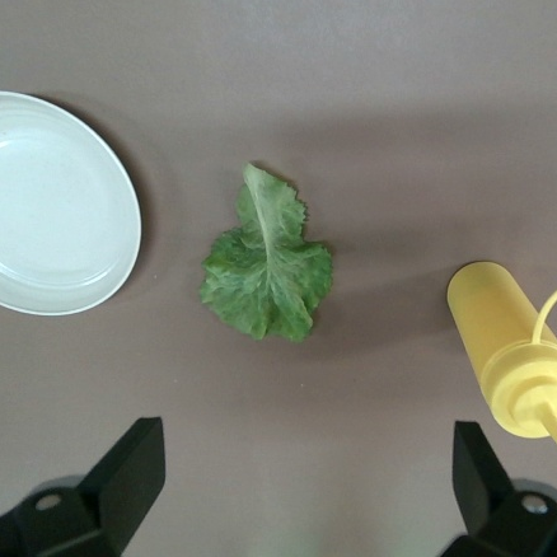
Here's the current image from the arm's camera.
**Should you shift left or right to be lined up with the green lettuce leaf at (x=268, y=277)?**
left

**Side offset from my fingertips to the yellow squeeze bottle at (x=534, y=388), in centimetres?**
right by 13 centimetres

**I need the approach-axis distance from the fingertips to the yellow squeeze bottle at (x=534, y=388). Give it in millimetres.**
133 millimetres

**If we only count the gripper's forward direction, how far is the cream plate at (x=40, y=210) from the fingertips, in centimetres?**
29 centimetres

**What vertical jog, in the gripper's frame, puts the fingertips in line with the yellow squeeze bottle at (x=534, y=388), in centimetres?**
down by 4 centimetres

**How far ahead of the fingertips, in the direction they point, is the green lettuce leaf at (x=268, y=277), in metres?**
0.29 metres

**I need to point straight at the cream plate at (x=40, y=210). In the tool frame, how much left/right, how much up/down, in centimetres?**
left by 26 centimetres / up by 7 centimetres

